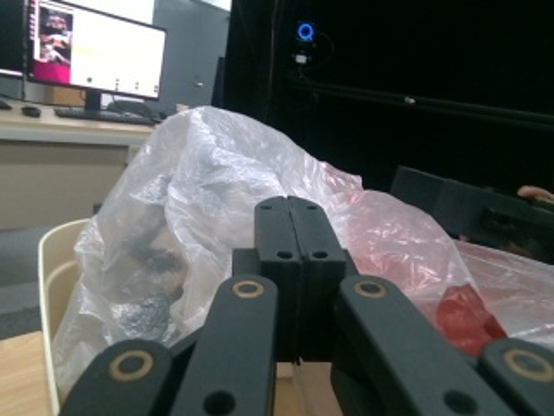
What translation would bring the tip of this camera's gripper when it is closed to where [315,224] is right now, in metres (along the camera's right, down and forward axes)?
(0.010, -0.003, -0.014)

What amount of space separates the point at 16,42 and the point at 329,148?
4.402 feet

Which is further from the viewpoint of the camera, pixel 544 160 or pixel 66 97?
pixel 66 97

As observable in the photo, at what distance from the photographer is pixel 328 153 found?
1516 millimetres

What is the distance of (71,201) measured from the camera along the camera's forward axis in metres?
1.455

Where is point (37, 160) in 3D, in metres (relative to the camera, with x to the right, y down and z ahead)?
(-0.886, -0.176, 1.315)

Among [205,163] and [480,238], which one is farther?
[480,238]

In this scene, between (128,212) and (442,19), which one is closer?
(128,212)

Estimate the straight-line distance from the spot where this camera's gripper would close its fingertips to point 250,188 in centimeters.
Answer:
4.6

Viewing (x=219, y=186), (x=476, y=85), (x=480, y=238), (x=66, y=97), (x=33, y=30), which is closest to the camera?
(x=219, y=186)

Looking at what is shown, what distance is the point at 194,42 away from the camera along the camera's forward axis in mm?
4773

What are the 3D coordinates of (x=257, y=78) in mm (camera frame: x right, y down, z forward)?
(-82, -513, 1493)

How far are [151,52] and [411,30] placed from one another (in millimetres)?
1187

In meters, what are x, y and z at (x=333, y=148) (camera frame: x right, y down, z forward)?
(0.216, -0.234, 1.495)

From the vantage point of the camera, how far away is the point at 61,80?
1.584 m

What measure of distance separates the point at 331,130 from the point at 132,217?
54.89 inches

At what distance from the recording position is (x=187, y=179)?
0.159 metres

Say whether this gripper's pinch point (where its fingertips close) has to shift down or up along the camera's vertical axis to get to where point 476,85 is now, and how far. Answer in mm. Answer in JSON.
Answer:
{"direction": "up", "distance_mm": 352}

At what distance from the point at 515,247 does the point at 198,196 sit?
14.9 centimetres

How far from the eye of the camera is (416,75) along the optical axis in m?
1.228

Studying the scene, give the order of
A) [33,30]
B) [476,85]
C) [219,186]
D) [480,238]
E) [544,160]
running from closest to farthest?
1. [219,186]
2. [480,238]
3. [544,160]
4. [476,85]
5. [33,30]

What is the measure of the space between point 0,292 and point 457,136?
178.0cm

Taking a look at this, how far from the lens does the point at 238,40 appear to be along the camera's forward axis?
139.3 centimetres

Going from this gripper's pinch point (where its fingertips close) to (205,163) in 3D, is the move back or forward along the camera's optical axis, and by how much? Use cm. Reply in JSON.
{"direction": "forward", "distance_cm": 5.0}

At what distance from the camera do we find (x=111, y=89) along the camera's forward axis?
68.02 inches

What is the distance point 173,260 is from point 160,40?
190.8cm

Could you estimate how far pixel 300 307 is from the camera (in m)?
0.085
